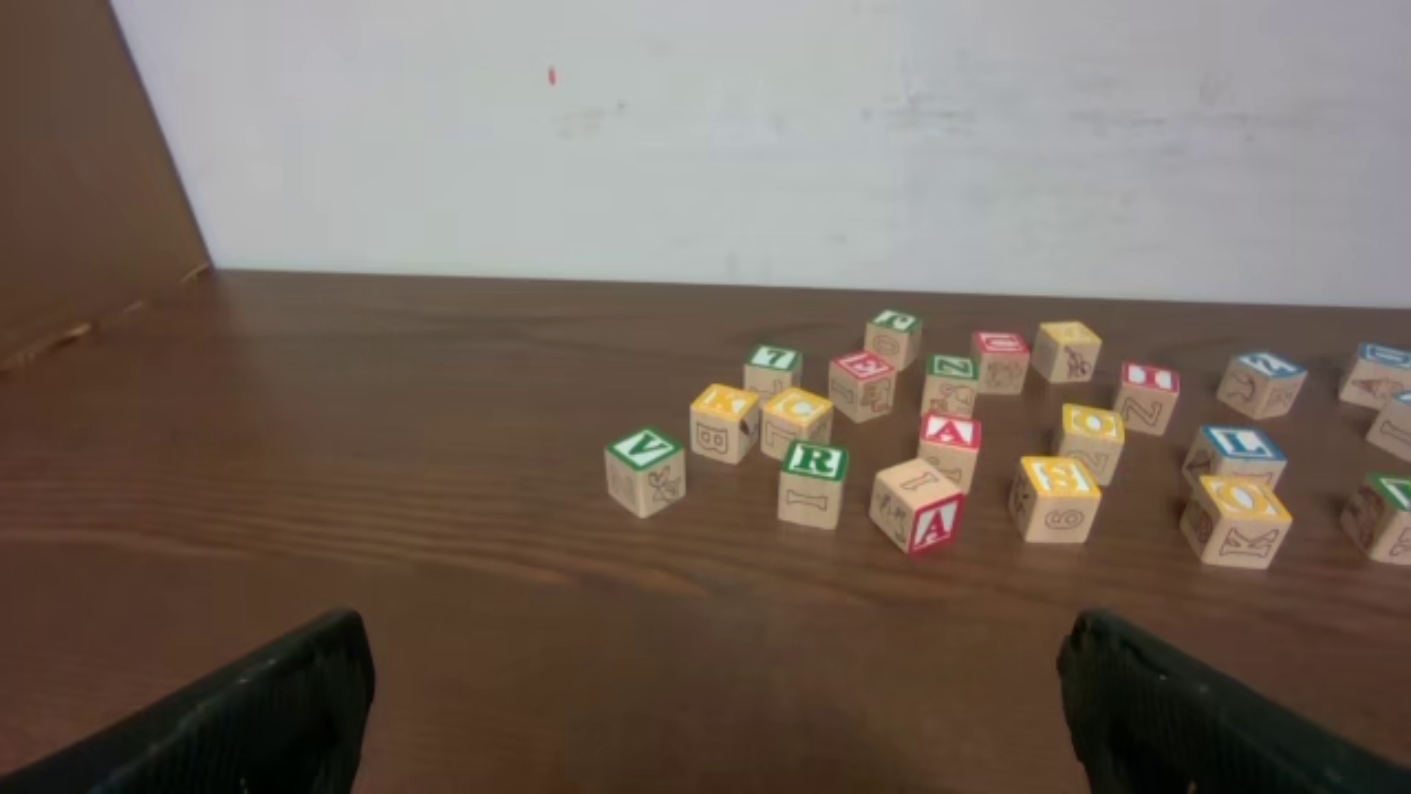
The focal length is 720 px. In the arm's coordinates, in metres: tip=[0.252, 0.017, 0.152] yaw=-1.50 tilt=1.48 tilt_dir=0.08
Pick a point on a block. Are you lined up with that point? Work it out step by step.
Block: at (644, 455)
Spot straight below the gripper: below the picture
Offset right in the picture ≈ -0.034 m
Offset up in the picture ≈ 0.229 m
Picture right, in the arm's axes = (cos(yaw), sin(yaw)) = (cos(-1.50), sin(-1.50)) = (0.071, -0.997)
Picture up, in the arm's axes = (-sin(yaw), cos(yaw)) = (0.997, 0.071)
Move = offset right · picture right + offset up · picture up = -0.034 · (0.071, -0.997) + 0.229 · (0.997, 0.071) = (0.226, 0.050) m
Target = tip + move = (0.252, 0.017) + (0.226, 0.050) = (0.478, 0.067) m
Length of the move = √(0.226² + 0.050²) = 0.231 m
Lined up (within 0.02 m)? 0.231 ≥ 0.02, so no
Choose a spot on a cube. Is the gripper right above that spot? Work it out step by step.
Cube: at (1237, 519)
Spot straight below the gripper: below the picture
Offset right in the picture ≈ 0.236 m
Offset up in the picture ≈ 0.182 m
Picture right, in the arm's axes = (cos(yaw), sin(yaw)) = (cos(-1.50), sin(-1.50)) = (0.071, -0.997)
Picture up, in the arm's axes = (-sin(yaw), cos(yaw)) = (0.997, 0.071)
Move = offset right · picture right + offset up · picture up = 0.236 · (0.071, -0.997) + 0.182 · (0.997, 0.071) = (0.198, -0.222) m
Target = tip + move = (0.252, 0.017) + (0.198, -0.222) = (0.450, -0.205) m
Length of the move = √(0.198² + (-0.222)²) = 0.297 m
Lined up (within 0.02 m)? 0.297 ≥ 0.02, so no
